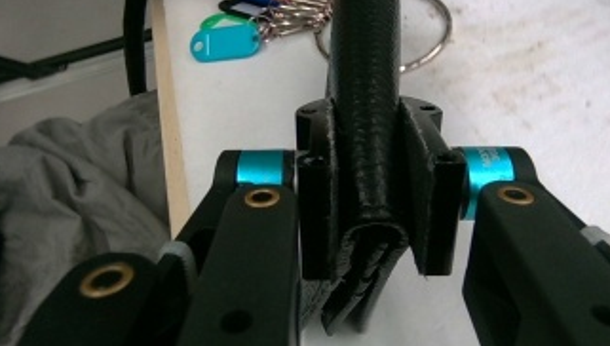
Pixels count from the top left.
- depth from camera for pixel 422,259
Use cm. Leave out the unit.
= 8.9
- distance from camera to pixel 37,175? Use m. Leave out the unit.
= 0.346
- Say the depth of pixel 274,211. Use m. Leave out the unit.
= 0.073
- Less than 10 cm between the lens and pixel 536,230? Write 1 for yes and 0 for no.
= 1
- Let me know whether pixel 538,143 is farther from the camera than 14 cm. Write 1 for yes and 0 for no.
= 1
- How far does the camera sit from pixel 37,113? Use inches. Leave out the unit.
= 45.0
